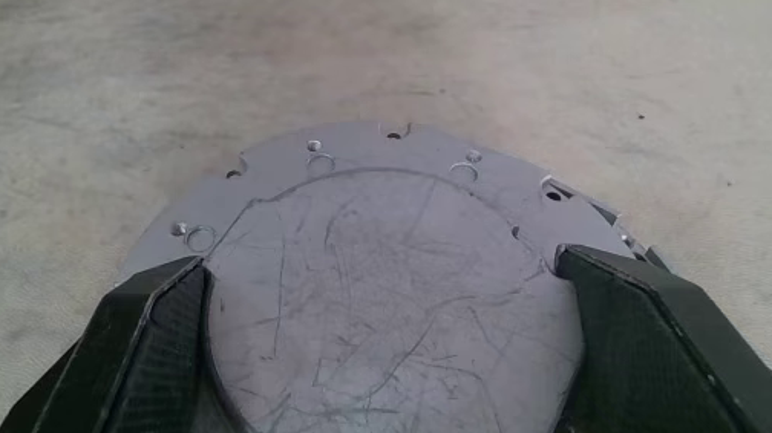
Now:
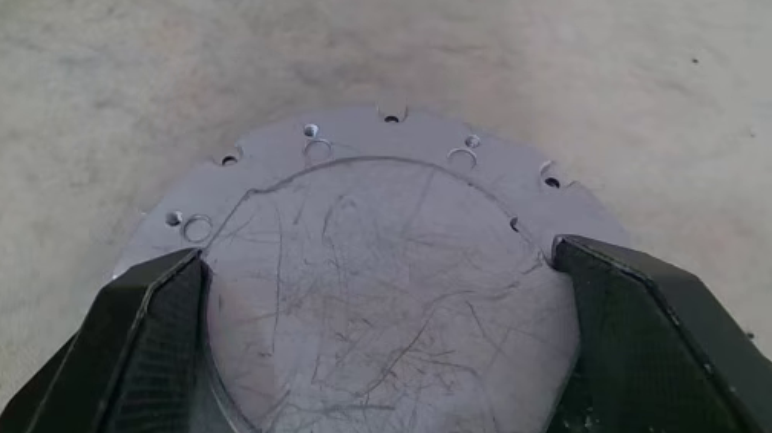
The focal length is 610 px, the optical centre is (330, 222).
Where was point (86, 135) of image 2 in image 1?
[6, 377]
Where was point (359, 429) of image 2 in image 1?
moved
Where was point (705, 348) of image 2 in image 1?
on the gripper
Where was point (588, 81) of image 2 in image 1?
[544, 165]
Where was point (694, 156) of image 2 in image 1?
[679, 222]
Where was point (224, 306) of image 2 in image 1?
moved
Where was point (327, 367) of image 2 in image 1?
moved
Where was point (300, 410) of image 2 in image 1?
moved
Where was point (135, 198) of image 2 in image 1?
out of view
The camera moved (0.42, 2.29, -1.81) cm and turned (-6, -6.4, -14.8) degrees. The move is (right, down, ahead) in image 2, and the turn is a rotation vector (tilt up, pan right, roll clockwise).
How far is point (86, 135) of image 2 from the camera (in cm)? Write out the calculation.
Match in image 1: (6, 377)
Lens distortion: small
Corrected for the turn = (6, 377) rotated by (6, 6.4, 14.8) degrees = (73, 232)
Parallax in y = 232 - 135 = 97 px
Pixels from centre = 232 - 222 = 10 px
Depth = (focal length · move down - pixels from centre · move ahead) / parallax = (610 · 2.29 - 10 · (-1.81)) / 97 = (1396.9 - (-18.1)) / 97 = 1415 / 97 = 14.6 cm
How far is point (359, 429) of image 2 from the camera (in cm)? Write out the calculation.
Match in image 1: it moved, so can't triangulate
Depth by eye ≈ 8.8 cm
